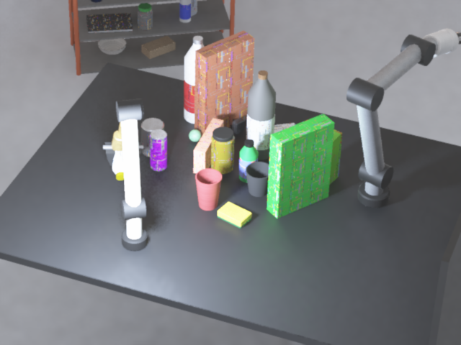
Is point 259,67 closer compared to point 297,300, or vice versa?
point 297,300

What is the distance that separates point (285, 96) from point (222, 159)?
168.3 cm

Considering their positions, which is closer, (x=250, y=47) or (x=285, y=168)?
(x=285, y=168)

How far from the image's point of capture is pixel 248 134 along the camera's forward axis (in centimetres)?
471.0

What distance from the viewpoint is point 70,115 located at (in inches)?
193.25

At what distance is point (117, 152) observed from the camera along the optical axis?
14.994 ft

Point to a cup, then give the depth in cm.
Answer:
(258, 178), 453.4 cm

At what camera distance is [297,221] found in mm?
4506

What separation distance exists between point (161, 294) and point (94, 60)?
2394mm

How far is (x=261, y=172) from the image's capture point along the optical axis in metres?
4.614

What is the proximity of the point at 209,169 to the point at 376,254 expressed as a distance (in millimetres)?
577

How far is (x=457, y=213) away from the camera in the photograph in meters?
4.556

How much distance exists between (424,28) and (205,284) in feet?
9.215

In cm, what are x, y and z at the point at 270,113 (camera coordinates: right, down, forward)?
(12.6, -18.5, 464.0)

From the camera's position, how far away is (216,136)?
460.0 cm

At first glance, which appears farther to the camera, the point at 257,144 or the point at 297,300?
the point at 257,144

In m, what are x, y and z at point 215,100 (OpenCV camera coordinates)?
(-0.050, -0.234, 4.758)

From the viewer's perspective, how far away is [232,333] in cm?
514.9
